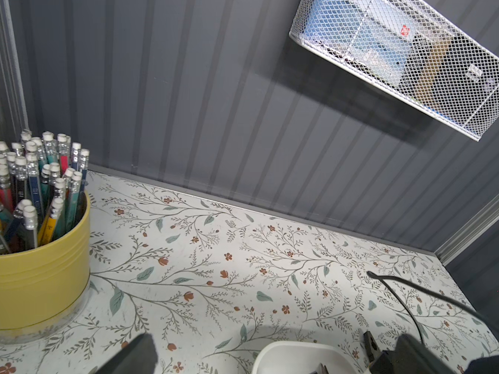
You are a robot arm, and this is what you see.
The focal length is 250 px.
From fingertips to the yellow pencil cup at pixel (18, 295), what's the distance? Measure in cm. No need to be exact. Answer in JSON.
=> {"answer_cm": 27}
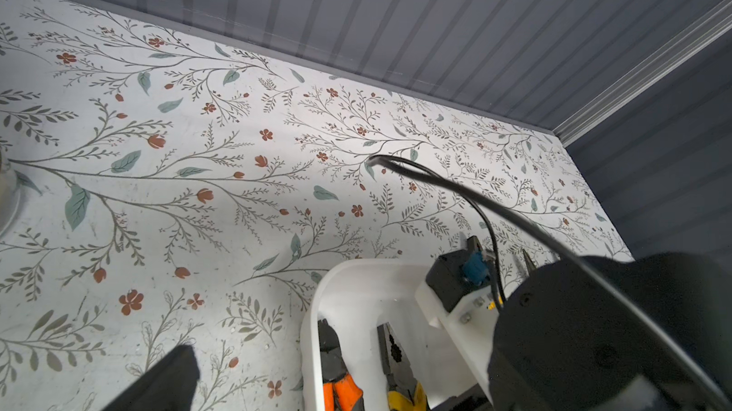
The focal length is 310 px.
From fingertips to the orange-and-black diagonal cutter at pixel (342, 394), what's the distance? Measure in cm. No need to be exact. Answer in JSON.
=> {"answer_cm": 17}
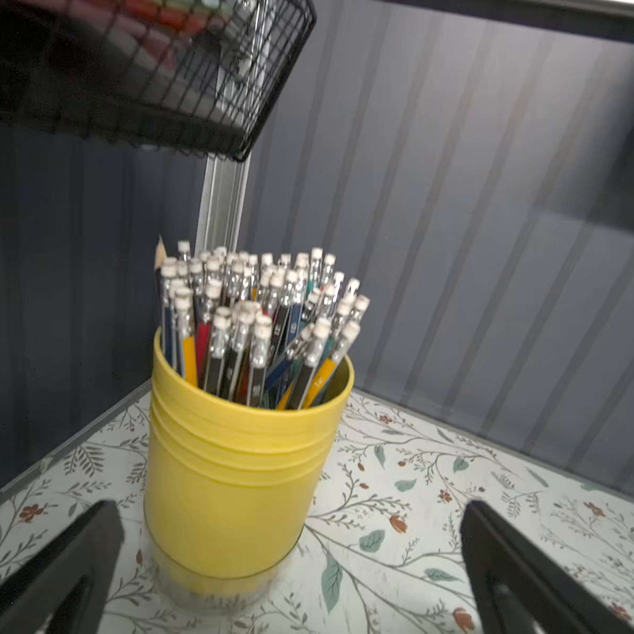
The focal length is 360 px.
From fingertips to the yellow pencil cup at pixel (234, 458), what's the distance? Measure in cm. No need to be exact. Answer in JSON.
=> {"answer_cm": 8}
